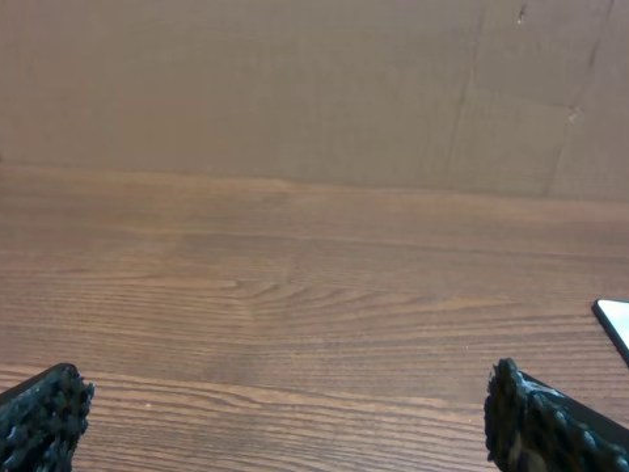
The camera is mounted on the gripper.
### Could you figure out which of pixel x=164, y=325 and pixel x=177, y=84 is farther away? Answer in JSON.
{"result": "pixel x=177, y=84"}

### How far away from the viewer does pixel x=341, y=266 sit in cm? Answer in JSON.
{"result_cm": 43.5}

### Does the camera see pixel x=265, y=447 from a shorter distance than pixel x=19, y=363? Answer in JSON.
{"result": true}

